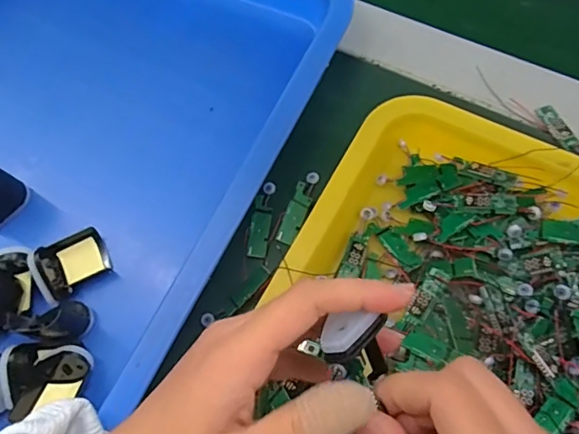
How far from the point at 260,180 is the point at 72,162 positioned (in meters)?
0.331

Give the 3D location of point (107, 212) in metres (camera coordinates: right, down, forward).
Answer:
(-0.207, -0.005, 0.576)

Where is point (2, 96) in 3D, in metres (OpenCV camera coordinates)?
(-0.270, -0.114, 0.478)

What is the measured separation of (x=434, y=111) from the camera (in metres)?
0.317

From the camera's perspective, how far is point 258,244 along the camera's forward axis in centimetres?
33.2

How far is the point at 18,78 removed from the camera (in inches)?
19.08

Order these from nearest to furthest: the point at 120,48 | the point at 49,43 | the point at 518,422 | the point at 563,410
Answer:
the point at 518,422, the point at 563,410, the point at 49,43, the point at 120,48

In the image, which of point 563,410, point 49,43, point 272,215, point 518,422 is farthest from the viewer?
point 49,43

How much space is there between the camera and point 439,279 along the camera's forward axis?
28.8cm

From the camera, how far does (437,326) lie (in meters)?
0.290

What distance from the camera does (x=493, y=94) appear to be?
13.83 inches

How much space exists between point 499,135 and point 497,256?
0.074 m

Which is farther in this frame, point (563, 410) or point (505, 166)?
point (505, 166)

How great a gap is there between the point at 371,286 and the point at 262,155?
14.2cm

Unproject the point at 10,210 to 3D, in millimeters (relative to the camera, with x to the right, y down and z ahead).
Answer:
(-190, -5, 348)

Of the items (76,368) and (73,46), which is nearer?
(76,368)

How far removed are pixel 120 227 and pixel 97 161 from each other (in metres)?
0.078

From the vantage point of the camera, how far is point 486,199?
0.305 metres

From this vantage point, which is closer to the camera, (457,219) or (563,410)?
(563,410)

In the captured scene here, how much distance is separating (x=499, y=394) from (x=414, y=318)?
11.1 centimetres

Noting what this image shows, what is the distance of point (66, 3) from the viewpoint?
48.8cm

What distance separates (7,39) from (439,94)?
386 millimetres

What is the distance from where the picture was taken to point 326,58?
332 mm
